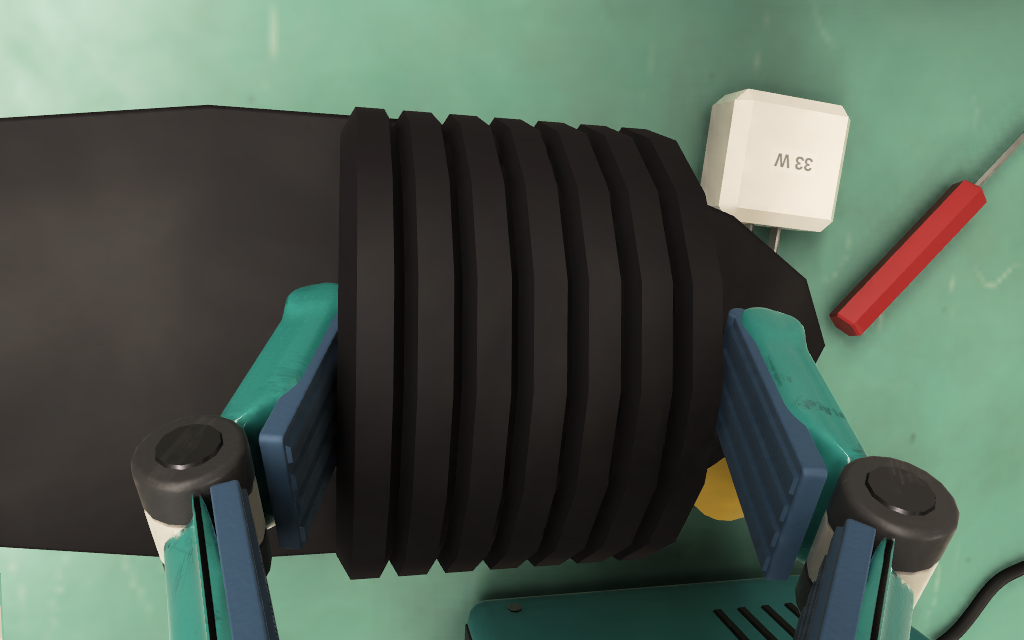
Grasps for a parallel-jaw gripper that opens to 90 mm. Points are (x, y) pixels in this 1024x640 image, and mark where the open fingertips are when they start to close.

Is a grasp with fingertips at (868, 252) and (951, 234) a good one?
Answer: No

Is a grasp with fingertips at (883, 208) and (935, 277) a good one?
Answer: Yes

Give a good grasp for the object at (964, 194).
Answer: [[876, 227], [918, 283]]

